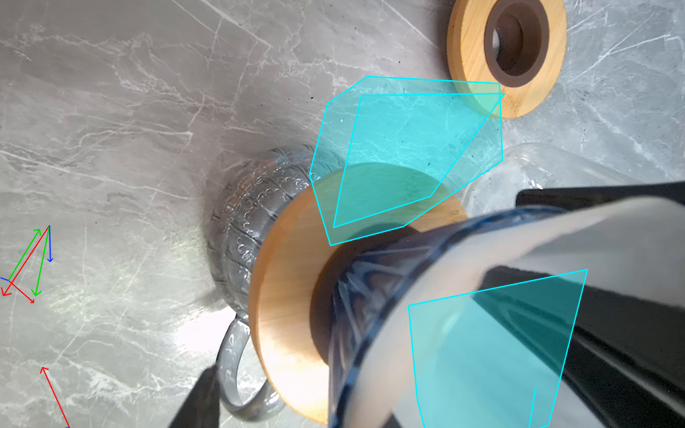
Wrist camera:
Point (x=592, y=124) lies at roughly 14 in from the camera.
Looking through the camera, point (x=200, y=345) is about 9 in away.
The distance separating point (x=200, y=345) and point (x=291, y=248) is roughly 6 in.
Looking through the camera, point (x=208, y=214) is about 8 in away.
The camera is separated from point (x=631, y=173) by 16 in.
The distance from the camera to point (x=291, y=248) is 5 in.
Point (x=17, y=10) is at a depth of 6 in.
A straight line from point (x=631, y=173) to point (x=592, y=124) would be 3 in long.
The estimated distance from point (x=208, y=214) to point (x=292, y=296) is 4 in.
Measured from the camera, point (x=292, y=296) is 5 in away.
